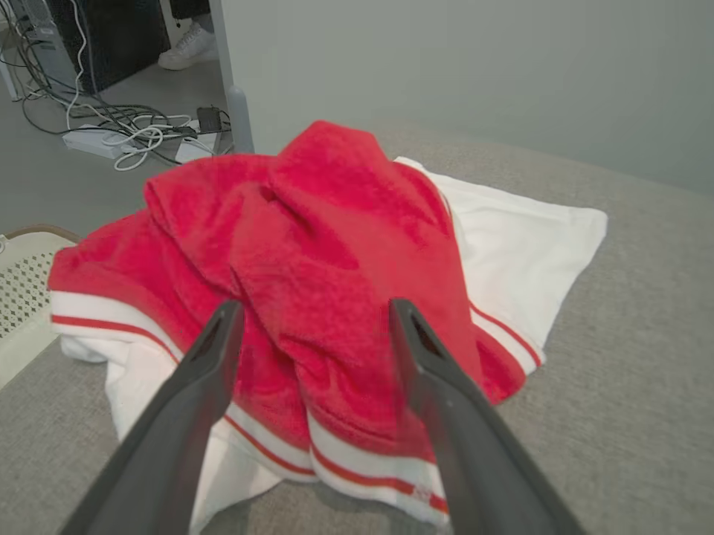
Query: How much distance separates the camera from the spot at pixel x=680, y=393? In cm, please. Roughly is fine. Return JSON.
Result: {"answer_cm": 16}
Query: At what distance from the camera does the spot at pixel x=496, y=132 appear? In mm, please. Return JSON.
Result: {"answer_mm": 539}
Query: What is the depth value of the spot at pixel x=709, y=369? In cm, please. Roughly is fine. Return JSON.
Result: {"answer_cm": 17}
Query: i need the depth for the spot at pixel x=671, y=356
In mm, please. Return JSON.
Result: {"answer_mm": 170}
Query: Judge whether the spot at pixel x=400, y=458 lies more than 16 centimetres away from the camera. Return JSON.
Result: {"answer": false}
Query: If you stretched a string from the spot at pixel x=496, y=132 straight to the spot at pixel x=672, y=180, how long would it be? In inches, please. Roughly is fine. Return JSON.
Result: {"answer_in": 9}
